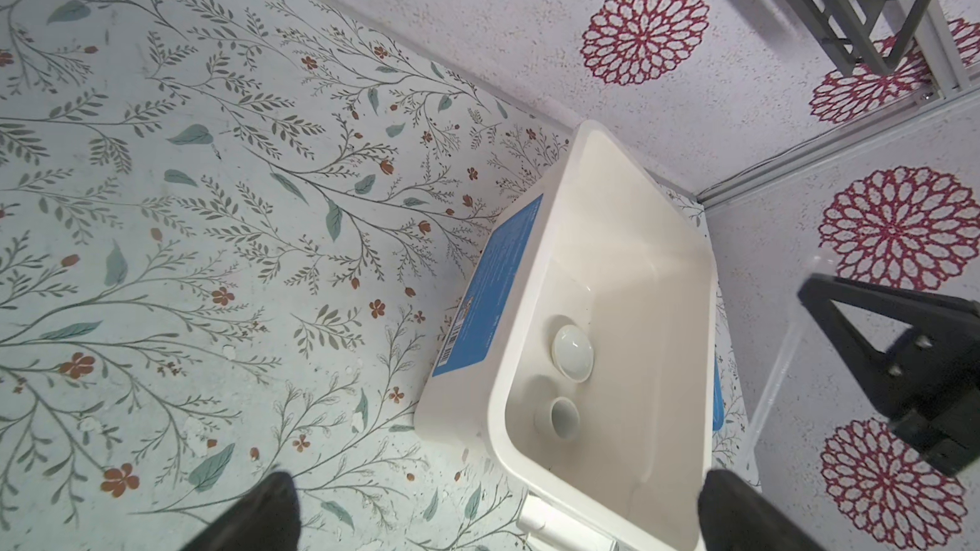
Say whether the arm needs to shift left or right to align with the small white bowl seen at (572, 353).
Right
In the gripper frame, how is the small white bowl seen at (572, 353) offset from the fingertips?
Right by 8.8 centimetres / down by 25.4 centimetres / forward by 35.9 centimetres
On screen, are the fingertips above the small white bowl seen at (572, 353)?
No
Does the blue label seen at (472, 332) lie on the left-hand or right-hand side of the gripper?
Left
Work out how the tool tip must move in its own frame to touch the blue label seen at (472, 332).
Left by 2.7 centimetres / down by 14.4 centimetres / forward by 25.3 centimetres
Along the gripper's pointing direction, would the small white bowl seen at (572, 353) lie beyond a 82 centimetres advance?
No
